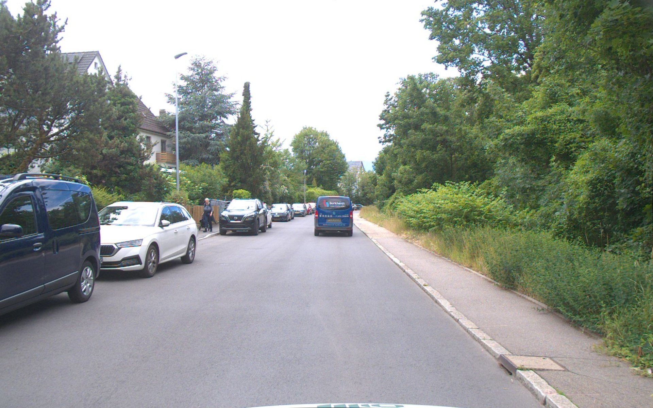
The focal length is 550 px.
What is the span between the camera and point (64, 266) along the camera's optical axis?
7498 mm

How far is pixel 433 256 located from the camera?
1573cm

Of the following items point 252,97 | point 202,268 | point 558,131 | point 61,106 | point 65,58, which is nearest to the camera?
point 202,268

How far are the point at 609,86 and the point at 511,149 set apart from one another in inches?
349

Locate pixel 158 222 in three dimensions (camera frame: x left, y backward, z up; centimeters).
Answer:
(372, -1180, -44)

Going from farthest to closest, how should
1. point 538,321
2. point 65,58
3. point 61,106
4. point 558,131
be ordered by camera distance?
point 558,131, point 61,106, point 65,58, point 538,321

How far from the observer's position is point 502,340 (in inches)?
245

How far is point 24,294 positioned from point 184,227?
6702 mm

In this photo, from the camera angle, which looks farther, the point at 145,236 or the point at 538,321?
the point at 145,236

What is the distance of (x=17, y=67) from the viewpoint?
11.2 metres

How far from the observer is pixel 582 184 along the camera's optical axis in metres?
12.7

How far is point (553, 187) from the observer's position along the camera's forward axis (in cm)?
1491

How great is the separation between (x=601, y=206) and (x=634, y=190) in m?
1.28

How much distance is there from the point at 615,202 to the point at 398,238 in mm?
12717

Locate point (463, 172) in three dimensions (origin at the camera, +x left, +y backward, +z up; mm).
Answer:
(-9686, -40471, 1958)

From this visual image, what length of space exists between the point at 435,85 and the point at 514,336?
32753mm

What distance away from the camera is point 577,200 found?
12.9 meters

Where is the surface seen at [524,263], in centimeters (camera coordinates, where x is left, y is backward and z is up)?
(-285, -811, -88)

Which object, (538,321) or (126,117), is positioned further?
(126,117)

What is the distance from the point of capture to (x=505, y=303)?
8.21 m

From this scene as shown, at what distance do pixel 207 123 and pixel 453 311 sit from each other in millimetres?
57567

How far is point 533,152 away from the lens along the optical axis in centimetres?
1685

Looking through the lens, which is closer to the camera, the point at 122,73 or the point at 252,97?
the point at 122,73
